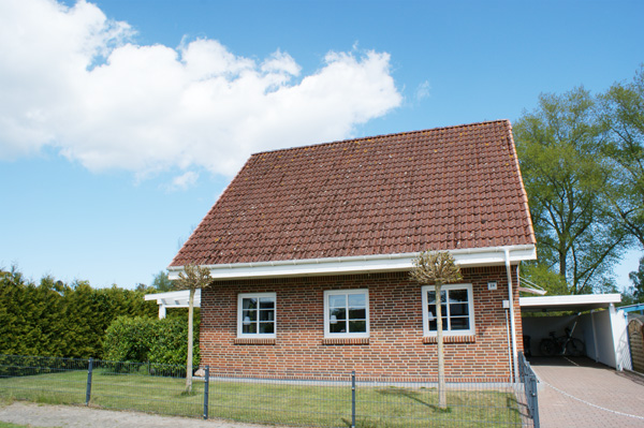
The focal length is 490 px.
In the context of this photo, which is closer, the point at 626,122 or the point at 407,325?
the point at 407,325

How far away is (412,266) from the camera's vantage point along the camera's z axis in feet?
37.7

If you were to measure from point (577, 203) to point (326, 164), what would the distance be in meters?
24.6

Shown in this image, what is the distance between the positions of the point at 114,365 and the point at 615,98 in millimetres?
34166

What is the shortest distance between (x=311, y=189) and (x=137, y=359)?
24.6 feet

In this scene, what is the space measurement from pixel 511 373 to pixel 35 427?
958 centimetres

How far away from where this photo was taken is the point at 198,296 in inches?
728

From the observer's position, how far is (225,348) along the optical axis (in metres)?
13.7

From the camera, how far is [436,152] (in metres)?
15.7

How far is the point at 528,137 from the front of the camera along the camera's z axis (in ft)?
115

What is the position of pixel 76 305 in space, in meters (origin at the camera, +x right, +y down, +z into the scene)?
(-8.36, 3.11, 16.86)

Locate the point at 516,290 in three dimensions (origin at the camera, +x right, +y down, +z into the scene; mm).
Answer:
(4675, 1829, 11875)

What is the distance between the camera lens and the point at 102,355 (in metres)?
17.1

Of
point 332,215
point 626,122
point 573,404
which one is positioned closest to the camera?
point 573,404

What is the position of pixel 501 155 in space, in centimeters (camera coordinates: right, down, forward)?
(529, -174, 1455)

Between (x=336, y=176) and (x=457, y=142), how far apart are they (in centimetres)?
407

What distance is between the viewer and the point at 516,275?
12312 mm

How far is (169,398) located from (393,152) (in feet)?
33.3

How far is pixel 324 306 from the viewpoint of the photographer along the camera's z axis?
42.7 feet

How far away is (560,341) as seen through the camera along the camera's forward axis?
76.3ft

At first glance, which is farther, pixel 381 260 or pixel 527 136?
pixel 527 136

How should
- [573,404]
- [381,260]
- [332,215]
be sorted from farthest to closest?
[332,215] > [381,260] > [573,404]

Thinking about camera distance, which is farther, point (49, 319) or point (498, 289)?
point (49, 319)
